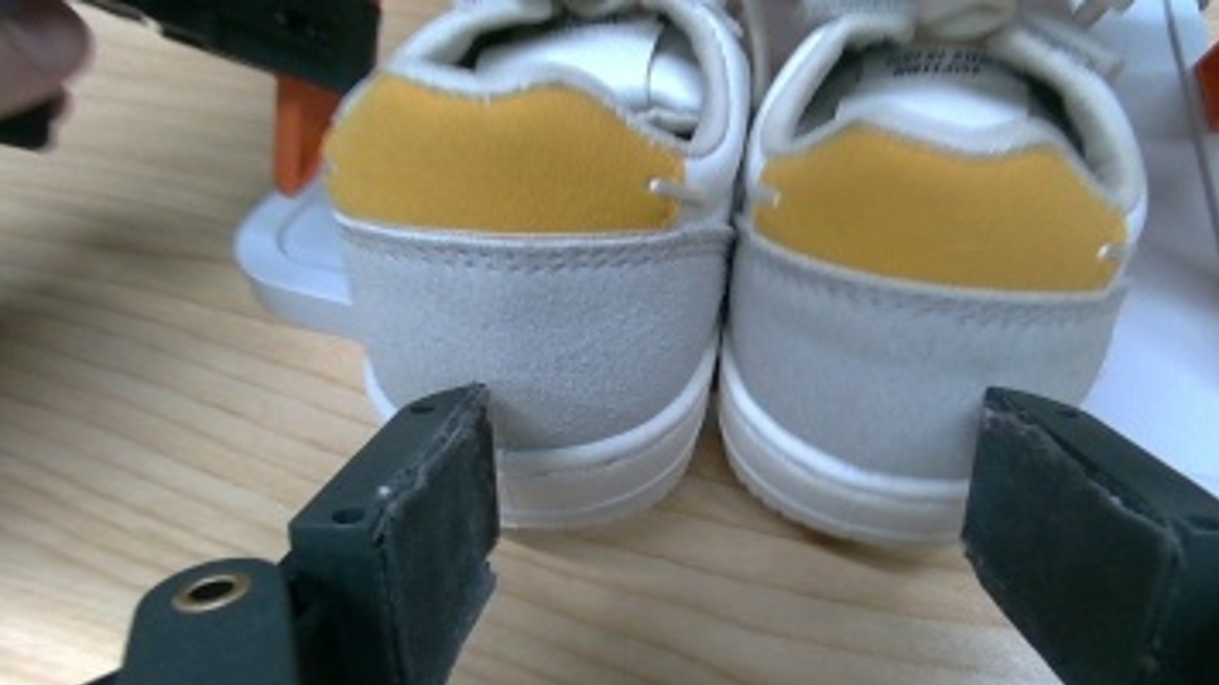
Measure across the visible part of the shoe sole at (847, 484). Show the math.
Actual span ≈ 3.9 cm
Opposite edges: (719, 411), (945, 540)
Span in pixels = √((945 - 719)² + (540 - 411)²) = 260 px
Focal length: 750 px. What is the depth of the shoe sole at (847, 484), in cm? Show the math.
Distance from the camera = focal length · actual span / span in pixels = 750 · 3.9 / 260 = 11.2 cm
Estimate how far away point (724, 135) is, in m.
0.094
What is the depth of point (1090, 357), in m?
0.097
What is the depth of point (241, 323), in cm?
17.7
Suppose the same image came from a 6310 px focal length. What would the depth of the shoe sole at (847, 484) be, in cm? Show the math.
Distance from the camera = focal length · actual span / span in pixels = 6310 · 3.9 / 260 = 94.7 cm
